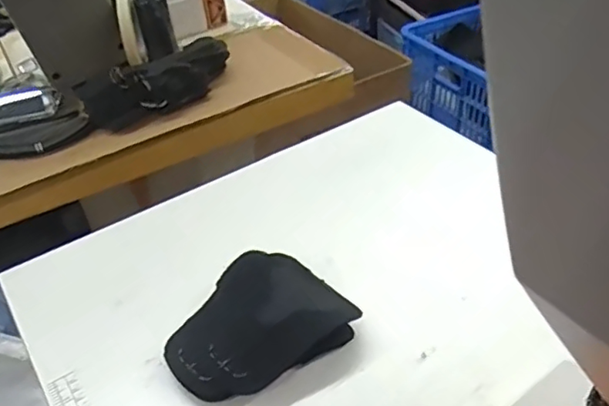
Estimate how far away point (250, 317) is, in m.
0.47
